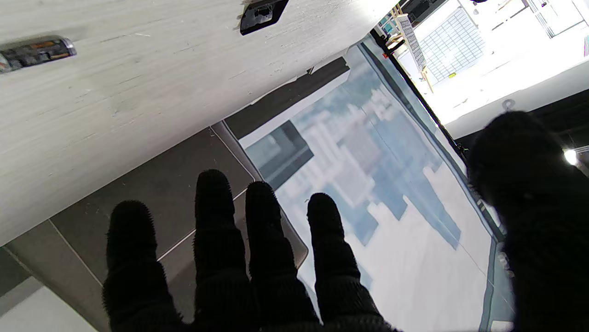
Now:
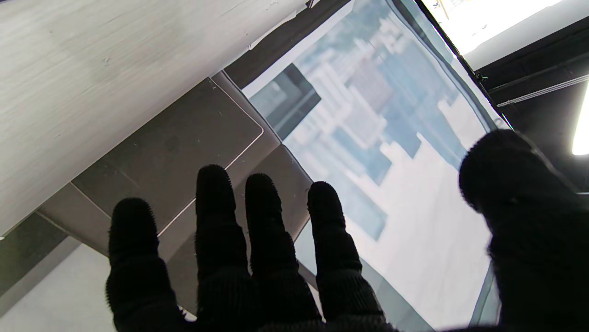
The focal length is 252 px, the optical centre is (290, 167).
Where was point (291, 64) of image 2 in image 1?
[288, 121]
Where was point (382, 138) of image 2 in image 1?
[370, 198]
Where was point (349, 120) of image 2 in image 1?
[339, 177]
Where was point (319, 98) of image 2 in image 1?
[312, 155]
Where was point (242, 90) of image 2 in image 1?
[239, 140]
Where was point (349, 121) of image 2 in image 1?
[339, 178]
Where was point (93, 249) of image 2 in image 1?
[55, 293]
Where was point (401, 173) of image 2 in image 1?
[388, 235]
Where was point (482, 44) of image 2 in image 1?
[462, 116]
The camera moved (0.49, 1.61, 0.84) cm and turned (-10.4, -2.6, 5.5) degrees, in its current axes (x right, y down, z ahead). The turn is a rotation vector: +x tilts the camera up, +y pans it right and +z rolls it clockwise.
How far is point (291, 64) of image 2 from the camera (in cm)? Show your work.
In image 1: (288, 121)
Lens distortion: small
Without the rotation = (288, 121) rotated by (10.4, 2.6, -5.5) degrees = (293, 71)
Shift in y = 71 - 64 = 7 px, too small to triangulate
Estimated depth ≈ 66.8 cm
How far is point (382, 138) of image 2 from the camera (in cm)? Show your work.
In image 1: (370, 198)
Lens distortion: small
Without the rotation = (370, 198) rotated by (10.4, 2.6, -5.5) degrees = (383, 144)
Shift in y = 144 - 138 = 6 px, too small to triangulate
Estimated depth ≈ 75.3 cm
